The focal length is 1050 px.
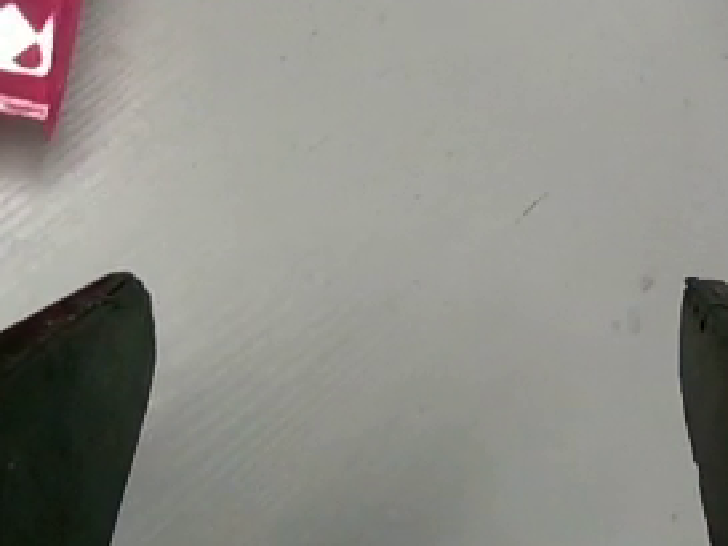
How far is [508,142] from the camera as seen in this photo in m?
0.352

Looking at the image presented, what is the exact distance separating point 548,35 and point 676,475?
0.161 m

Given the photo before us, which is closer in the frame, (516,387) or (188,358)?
(188,358)

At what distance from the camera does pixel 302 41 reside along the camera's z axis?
0.330m

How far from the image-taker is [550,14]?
14.26 inches

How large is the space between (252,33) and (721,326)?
23.1 centimetres

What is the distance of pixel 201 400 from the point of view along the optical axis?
1.021 feet

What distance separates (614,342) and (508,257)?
0.050m

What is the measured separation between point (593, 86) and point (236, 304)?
0.150 m

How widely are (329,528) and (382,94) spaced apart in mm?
136

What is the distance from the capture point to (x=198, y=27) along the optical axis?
31.9 cm

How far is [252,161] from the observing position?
322 mm

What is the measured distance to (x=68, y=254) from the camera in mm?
302

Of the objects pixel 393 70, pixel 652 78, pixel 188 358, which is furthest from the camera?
pixel 652 78

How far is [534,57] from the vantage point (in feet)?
1.176

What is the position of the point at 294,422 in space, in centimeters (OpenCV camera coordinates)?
(-2.0, 4.4, 32.0)

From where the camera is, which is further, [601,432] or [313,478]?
[601,432]

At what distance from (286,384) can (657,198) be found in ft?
0.495

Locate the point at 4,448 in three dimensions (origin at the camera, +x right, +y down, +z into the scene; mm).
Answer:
(-35, 17, 106)

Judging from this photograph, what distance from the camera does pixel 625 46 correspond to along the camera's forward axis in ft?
1.220

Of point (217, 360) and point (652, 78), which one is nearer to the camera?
point (217, 360)

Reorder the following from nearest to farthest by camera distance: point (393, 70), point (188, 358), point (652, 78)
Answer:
point (188, 358), point (393, 70), point (652, 78)

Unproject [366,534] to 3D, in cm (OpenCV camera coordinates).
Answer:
(0.1, 7.8, 32.5)
